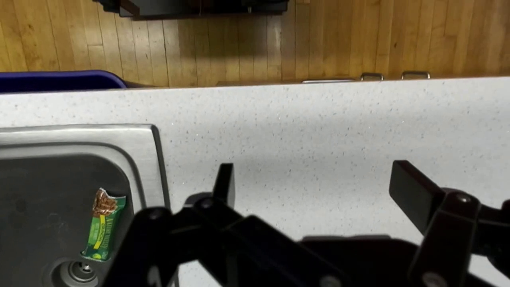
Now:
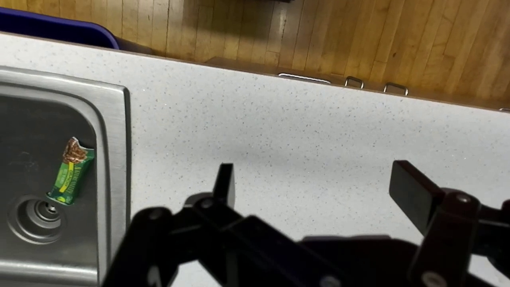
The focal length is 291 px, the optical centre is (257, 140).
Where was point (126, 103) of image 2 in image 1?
[156, 141]
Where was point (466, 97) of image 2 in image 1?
[476, 73]
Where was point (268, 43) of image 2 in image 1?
[268, 58]
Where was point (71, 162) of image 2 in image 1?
[101, 214]
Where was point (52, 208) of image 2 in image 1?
[86, 267]
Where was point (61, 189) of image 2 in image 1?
[95, 246]
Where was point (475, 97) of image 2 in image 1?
[485, 71]
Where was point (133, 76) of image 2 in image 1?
[159, 112]
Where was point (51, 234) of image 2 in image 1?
out of view
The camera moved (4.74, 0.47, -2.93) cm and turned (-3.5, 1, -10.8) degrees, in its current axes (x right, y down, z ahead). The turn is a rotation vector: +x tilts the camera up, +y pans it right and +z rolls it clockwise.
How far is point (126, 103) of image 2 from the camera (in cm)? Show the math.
In image 1: (156, 141)
Lens distortion: small
Corrected for the turn = (156, 141) rotated by (3.5, -1, 10.8) degrees = (153, 104)
Disparity in x = 153 - 126 = 27 px
Pixels from centre = 153 - 257 = -104 px
Depth = (focal length * move right - pixels from centre * move ahead) / disparity = (291 * 4.74 - (-104) * (-2.93)) / 27 = (1379.34 - 304.72) / 27 = 1074.62 / 27 = 39.8 cm
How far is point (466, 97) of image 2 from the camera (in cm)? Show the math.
In image 1: (476, 73)
Lens distortion: small
Corrected for the turn = (476, 73) rotated by (3.5, -1, 10.8) degrees = (481, 97)
Disparity in x = 481 - 466 = 15 px
Pixels from centre = 481 - 257 = 224 px
Depth = (focal length * move right - pixels from centre * move ahead) / disparity = (291 * 4.74 - 224 * (-2.93)) / 15 = (1379.34 - (-656.32)) / 15 = 2035.66 / 15 = 135.7 cm
